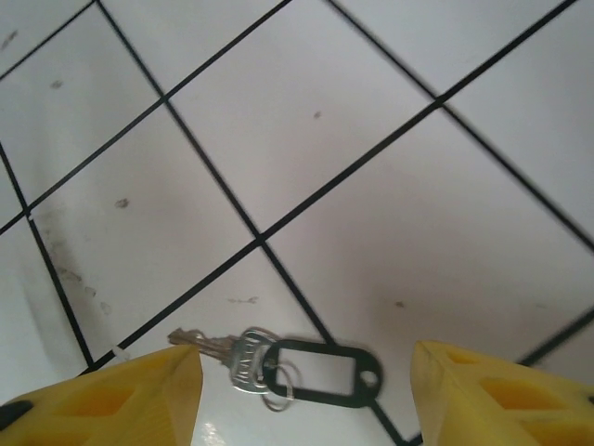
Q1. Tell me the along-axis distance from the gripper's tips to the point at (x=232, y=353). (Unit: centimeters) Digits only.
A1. 4.8

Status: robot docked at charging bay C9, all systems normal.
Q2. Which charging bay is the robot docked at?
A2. Bay C9

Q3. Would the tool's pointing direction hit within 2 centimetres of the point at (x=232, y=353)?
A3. No

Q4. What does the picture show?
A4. A bunch of keys with a dark-rimmed tag lies on a white tiled floor with dark grout lines, between a gripper's yellow fingers.

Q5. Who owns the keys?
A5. Can't tell from the photo.

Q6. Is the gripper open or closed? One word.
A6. Open

